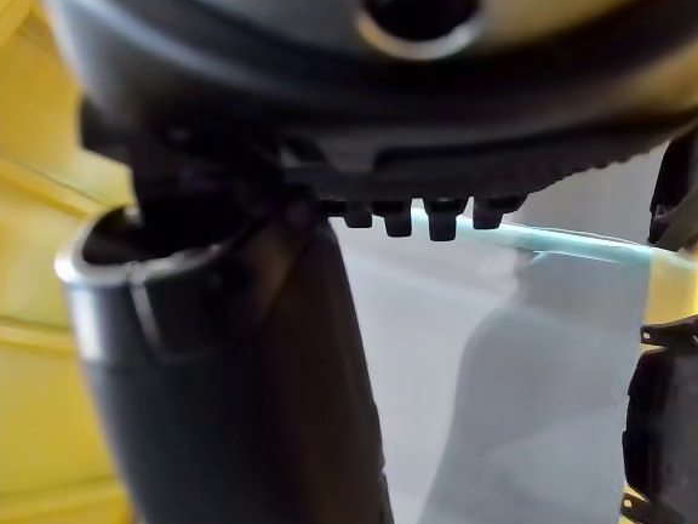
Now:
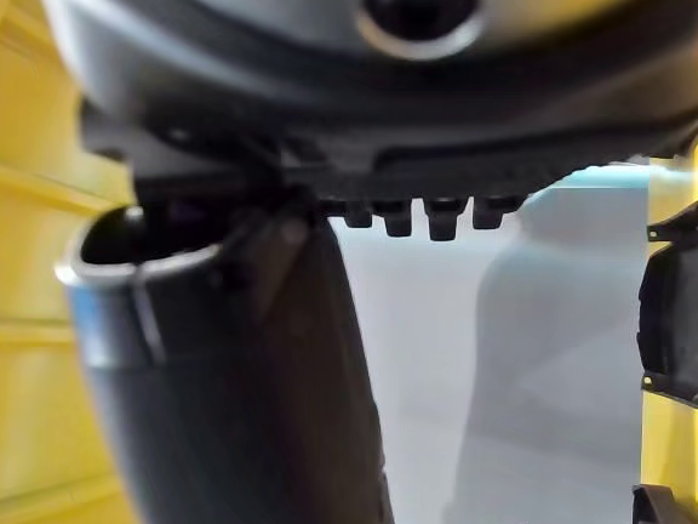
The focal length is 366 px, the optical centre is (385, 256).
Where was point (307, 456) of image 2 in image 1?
on the gripper
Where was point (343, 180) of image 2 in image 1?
on the gripper
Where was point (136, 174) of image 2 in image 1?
on the gripper
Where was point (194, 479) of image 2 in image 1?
on the gripper
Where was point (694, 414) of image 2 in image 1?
out of view
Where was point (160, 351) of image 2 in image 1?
on the gripper
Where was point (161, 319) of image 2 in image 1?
on the gripper
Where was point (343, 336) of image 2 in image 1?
on the gripper
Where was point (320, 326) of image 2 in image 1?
on the gripper
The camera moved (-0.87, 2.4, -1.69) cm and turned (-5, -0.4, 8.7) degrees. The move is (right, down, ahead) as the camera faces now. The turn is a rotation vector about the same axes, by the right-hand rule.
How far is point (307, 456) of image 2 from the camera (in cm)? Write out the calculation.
Match in image 1: it moves with the camera, so can't triangulate
Depth by eye: about 5.7 cm
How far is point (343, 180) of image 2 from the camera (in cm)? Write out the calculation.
Match in image 1: it moves with the camera, so can't triangulate
Depth by eye: about 6.9 cm
